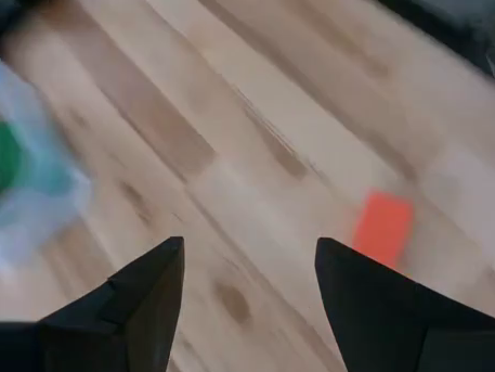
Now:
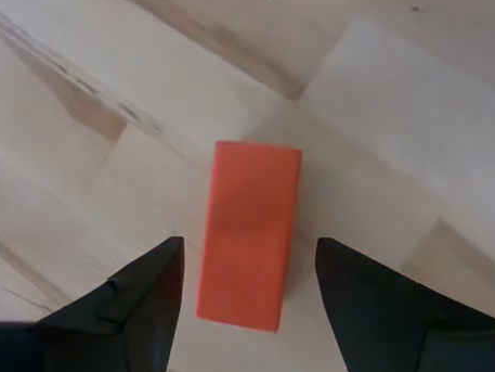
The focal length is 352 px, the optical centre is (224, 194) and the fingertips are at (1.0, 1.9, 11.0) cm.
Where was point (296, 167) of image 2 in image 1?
[410, 221]
